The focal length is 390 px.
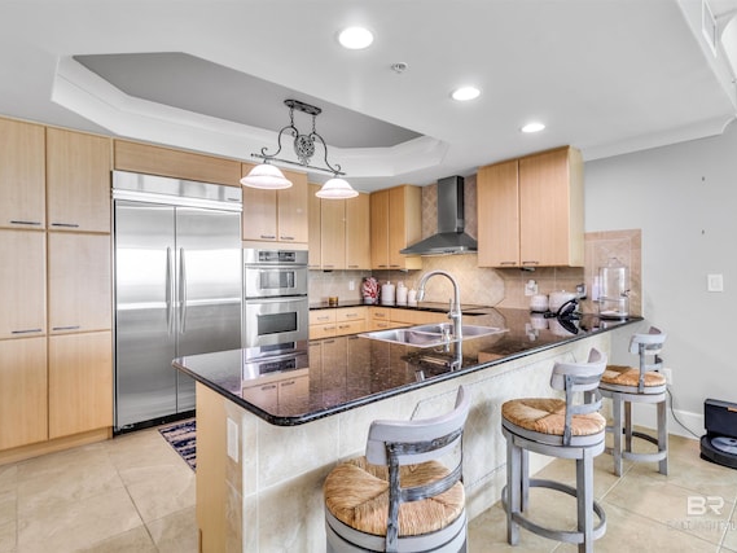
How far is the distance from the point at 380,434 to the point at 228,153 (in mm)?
3130

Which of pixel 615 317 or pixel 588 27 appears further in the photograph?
pixel 615 317

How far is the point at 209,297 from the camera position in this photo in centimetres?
340

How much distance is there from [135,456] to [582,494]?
2.72 metres

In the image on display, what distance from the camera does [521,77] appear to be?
7.06 feet

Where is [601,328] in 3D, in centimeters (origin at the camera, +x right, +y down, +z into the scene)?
(145, 32, 248)

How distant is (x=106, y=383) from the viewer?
292cm

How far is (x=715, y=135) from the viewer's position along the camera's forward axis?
2892 mm

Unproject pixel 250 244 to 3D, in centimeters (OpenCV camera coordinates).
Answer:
(-113, -31, 373)

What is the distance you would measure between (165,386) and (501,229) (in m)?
3.29

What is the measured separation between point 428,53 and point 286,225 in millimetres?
2439

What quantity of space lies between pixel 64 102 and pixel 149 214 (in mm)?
916

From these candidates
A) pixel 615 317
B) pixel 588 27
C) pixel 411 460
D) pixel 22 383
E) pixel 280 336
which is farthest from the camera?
pixel 280 336

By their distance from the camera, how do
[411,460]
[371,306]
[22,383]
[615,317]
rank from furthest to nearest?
[371,306], [615,317], [22,383], [411,460]

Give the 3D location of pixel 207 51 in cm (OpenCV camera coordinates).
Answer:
(-76, -106, 182)

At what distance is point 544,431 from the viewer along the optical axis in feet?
5.51

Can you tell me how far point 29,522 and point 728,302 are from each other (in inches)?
178

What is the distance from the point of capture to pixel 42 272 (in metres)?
2.66

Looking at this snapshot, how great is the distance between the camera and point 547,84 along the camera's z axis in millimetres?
2249

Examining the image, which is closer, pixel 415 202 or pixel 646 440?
pixel 646 440

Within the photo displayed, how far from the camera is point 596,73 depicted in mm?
2124

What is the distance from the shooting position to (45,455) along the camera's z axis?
271 centimetres

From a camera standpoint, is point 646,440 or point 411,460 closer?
point 411,460
